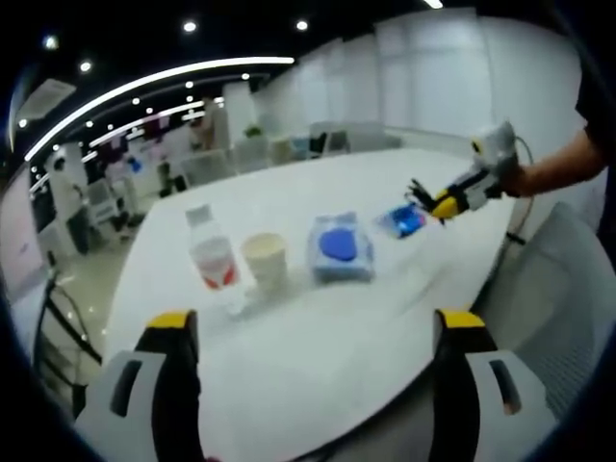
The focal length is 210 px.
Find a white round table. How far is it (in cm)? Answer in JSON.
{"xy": [318, 346], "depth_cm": 23.5}
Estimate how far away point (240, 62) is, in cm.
305.4
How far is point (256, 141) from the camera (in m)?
2.620
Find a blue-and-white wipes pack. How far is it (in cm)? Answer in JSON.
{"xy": [339, 245], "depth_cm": 41.6}
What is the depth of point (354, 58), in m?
2.479
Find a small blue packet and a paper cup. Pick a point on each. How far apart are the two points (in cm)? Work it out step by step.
Small blue packet: pixel (402, 219), depth: about 48.1 cm
Paper cup: pixel (265, 260), depth: about 28.7 cm
Offset in the image plane: about 30.1 cm
Depth offset = 48.1 - 28.7 = 19.4 cm
Straight-line distance = sqrt(offset in the image plane^2 + depth offset^2) = sqrt(30.1^2 + 19.4^2) = 35.8 cm
